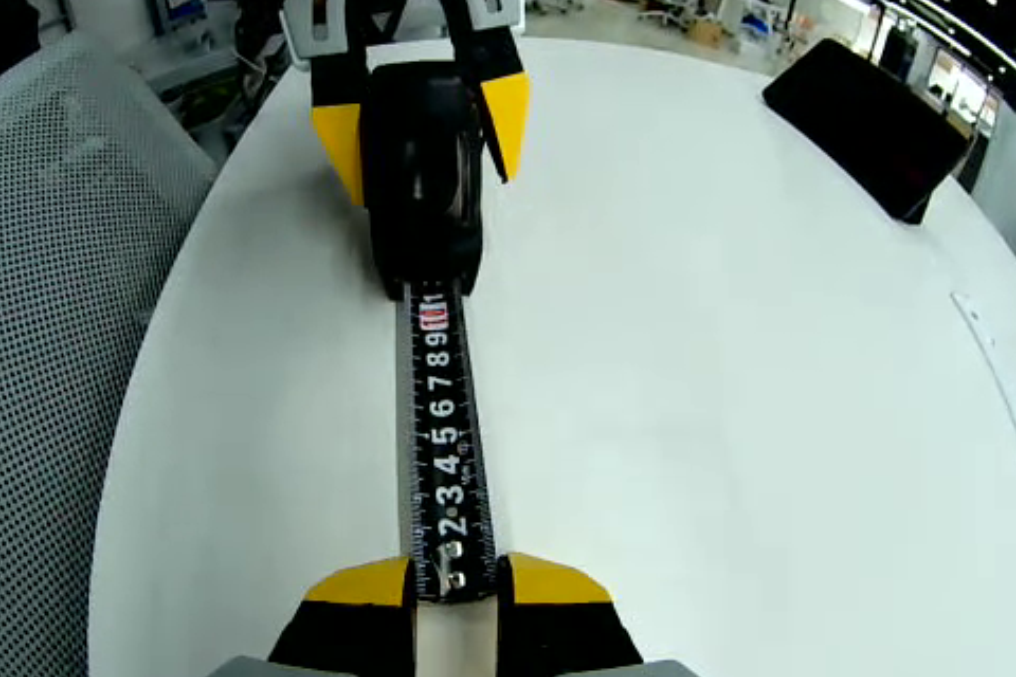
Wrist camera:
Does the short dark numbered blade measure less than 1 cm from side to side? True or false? false
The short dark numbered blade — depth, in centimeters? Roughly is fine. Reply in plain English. The depth of the short dark numbered blade is 13 cm.
